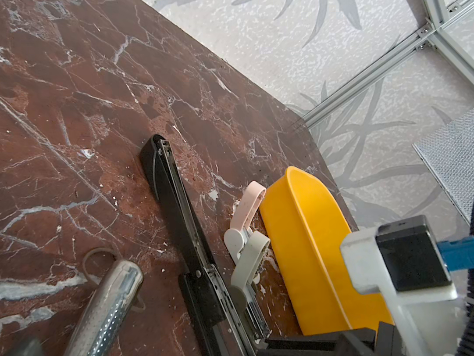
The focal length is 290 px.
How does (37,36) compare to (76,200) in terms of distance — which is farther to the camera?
(37,36)

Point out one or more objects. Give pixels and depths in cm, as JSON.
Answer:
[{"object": "chrome tool handle", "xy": [96, 340], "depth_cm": 16.2}]

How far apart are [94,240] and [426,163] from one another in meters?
0.750

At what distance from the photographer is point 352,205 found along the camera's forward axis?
35.29 inches

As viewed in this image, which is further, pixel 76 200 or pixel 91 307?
pixel 76 200

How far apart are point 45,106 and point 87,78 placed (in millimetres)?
75

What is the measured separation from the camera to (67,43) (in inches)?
12.21

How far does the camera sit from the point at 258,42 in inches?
28.55

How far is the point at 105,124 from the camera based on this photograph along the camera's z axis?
0.296 m

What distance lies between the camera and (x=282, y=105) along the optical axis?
872mm

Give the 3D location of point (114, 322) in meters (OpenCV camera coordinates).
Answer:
(-0.077, 0.085, 0.174)

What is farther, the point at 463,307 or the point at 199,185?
the point at 199,185

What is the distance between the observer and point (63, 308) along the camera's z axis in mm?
180

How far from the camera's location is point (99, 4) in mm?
401

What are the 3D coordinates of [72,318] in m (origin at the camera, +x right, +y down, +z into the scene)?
(-0.111, 0.089, 0.182)

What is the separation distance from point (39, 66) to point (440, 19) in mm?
918

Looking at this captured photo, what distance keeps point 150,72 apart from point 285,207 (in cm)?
26.2

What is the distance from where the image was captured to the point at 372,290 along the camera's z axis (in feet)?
0.610
